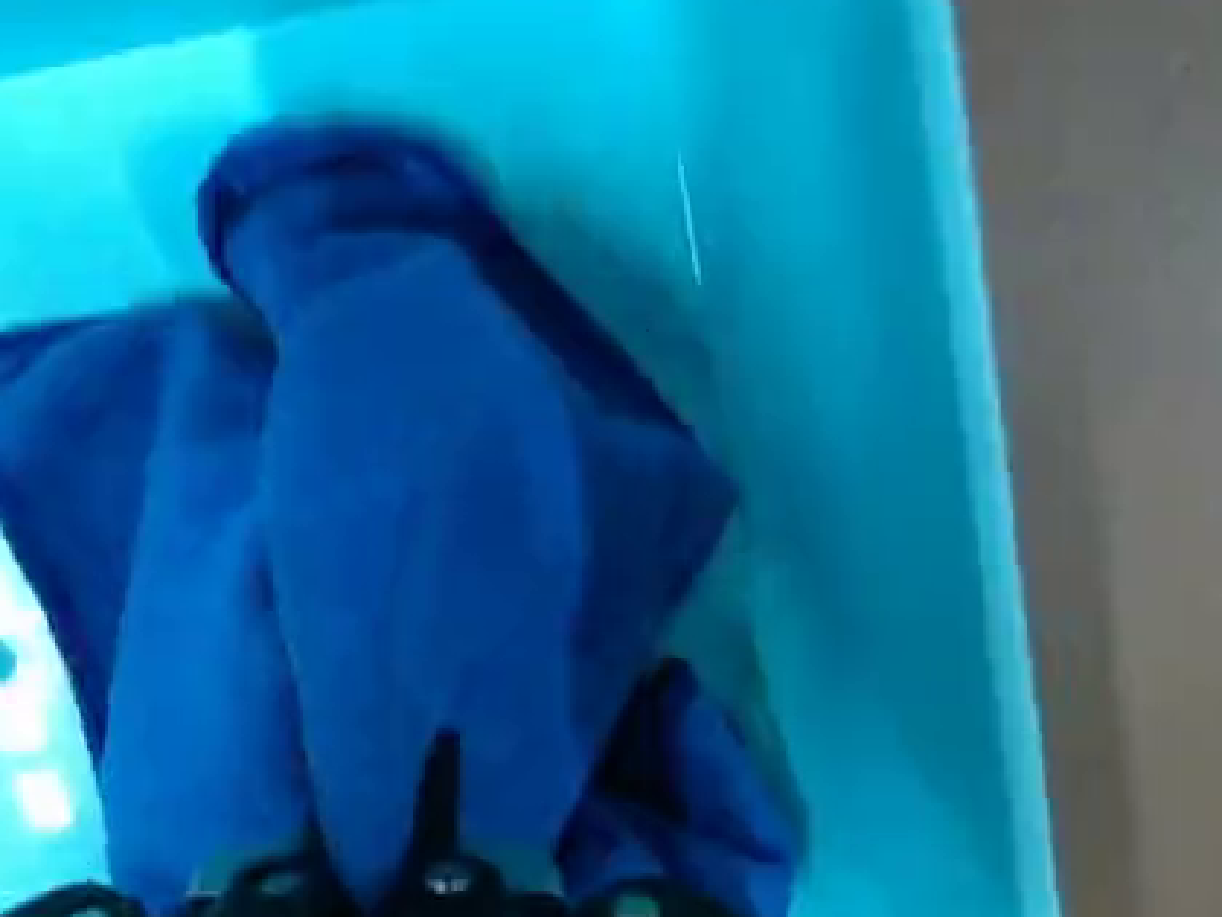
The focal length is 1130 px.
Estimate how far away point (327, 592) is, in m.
0.143
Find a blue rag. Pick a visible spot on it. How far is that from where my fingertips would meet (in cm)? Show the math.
Where the fingertips would meet: at (401, 778), depth ≈ 15.6 cm
Blue rag: at (365, 502), depth ≈ 14.8 cm
Forward = object depth − fingertip depth = 14.8 − 15.6 = -0.8 cm
Right of the fingertips ≈ -0.4 cm
Down from the fingertips ≈ -3.9 cm
Total distance = √(forward² + right² + down²) = √((-0.8)² + (-0.4)² + (-3.9)²) = 4.0 cm
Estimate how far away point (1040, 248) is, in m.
0.217
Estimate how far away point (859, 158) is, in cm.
14.8
